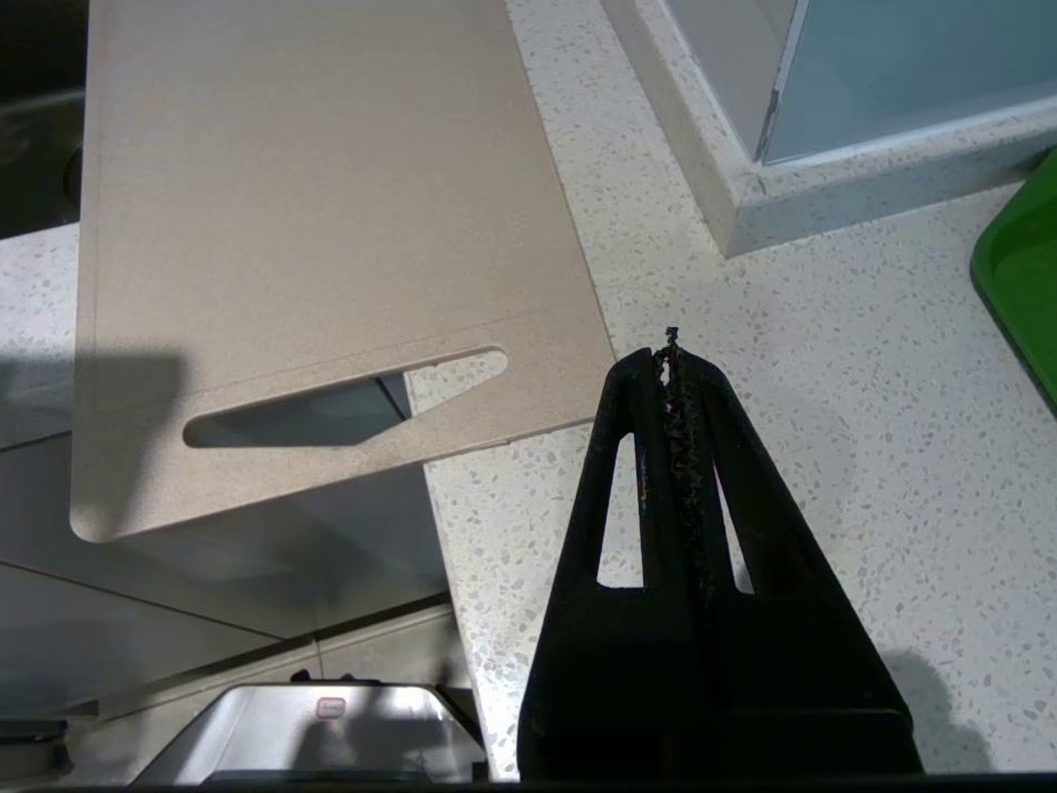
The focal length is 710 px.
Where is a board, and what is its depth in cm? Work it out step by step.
Pixel: (318, 199)
Edge pixels: (79, 271), (588, 271)
Apparent size = 588 - 79 = 509 px
Physical size ≈ 25.1 cm
Depth = focal length * physical size / apparent size = 710 * 25.1 / 509 = 35.0 cm
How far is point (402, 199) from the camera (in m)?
0.366
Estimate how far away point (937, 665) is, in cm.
27.4
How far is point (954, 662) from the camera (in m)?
0.275
